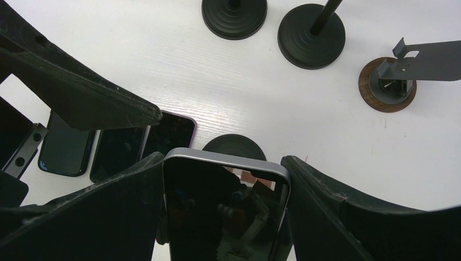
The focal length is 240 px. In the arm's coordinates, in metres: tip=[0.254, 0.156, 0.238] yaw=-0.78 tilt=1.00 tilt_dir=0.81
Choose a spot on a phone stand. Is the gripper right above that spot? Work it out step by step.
Phone stand: at (311, 29)
Spot straight below the gripper: (224, 158)
Error right in the image ≈ 0.131 m
Error up in the image ≈ 0.206 m
Image right, in the arm's axes = (cos(yaw), sin(yaw)) = (cos(-0.78), sin(-0.78)) = (0.711, -0.703)
Image up, in the arm's axes = (-sin(yaw), cos(yaw)) = (0.703, 0.711)
Move = error right × image right + error up × image up = 0.131 × (0.711, -0.703) + 0.206 × (0.703, 0.711) = (0.238, 0.054) m
Goal = tip + move = (0.254, 0.156) + (0.238, 0.054) = (0.492, 0.210) m
Length of the move = √(0.238² + 0.054²) = 0.244 m
Lined up (within 0.02 m)? 0.244 ≥ 0.02, so no
